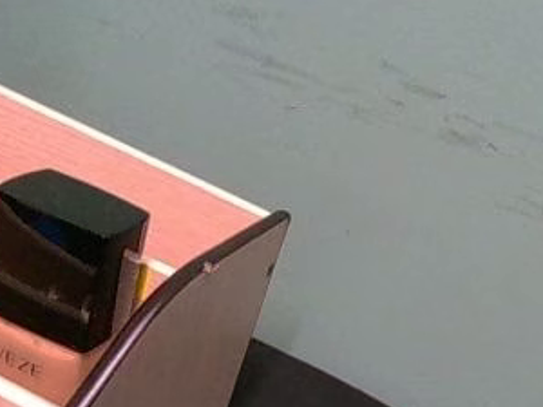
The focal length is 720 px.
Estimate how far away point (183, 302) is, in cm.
21.3
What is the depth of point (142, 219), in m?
0.21
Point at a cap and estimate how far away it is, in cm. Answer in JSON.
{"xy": [62, 234], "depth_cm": 19.7}
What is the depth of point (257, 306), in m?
0.29
